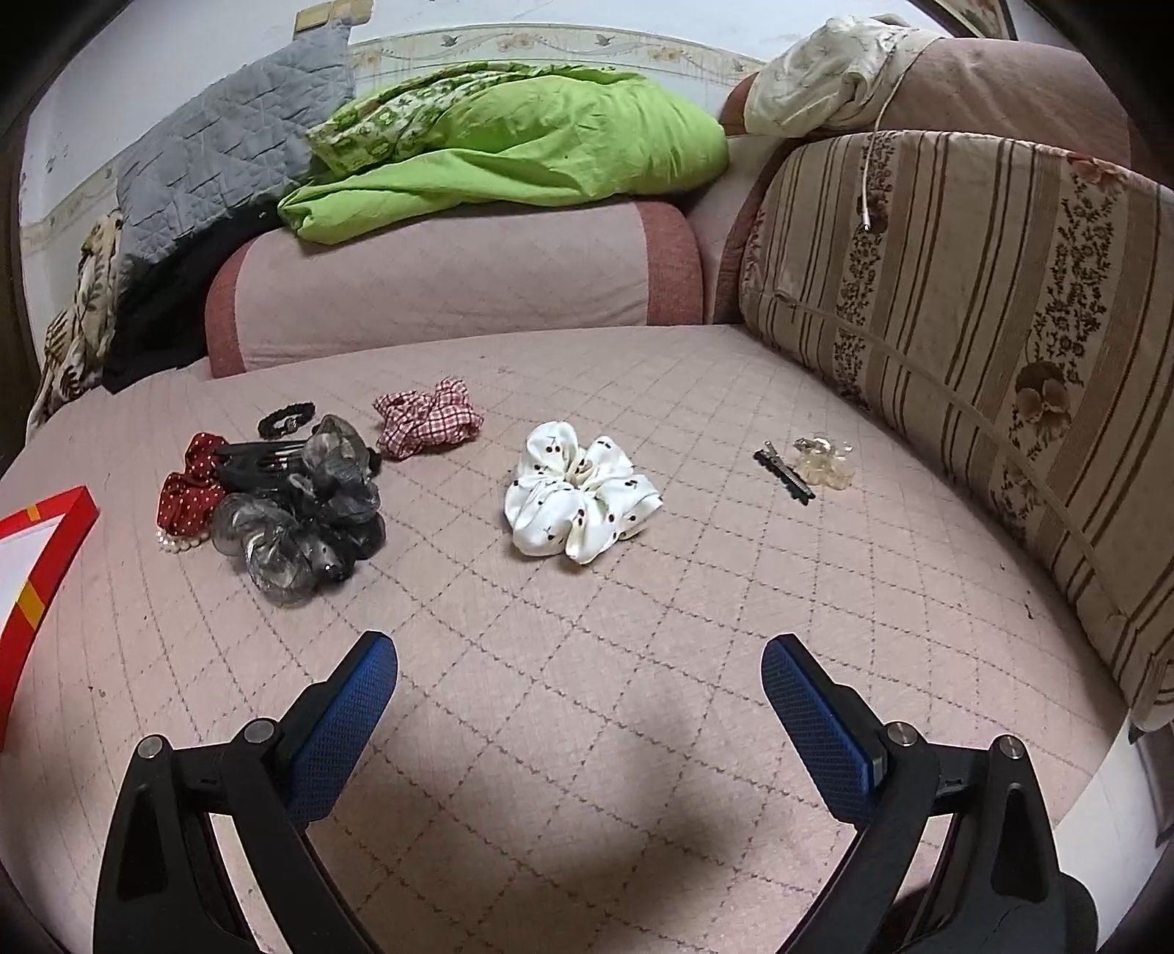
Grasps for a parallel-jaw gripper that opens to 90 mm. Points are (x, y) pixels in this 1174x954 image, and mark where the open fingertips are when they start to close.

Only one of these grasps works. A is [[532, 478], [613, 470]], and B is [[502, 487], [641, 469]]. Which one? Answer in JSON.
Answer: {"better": "B", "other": "too_narrow"}

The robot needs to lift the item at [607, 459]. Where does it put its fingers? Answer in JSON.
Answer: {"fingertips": [[502, 535], [666, 521]]}

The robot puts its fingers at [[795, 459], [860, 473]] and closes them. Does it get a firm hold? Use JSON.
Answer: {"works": true}

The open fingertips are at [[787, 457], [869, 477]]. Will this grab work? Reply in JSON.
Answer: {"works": true}

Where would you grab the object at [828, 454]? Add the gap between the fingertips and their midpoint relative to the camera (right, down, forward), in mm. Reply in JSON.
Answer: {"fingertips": [[791, 458], [863, 474]], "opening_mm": 62, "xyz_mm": [187, -30, 302]}

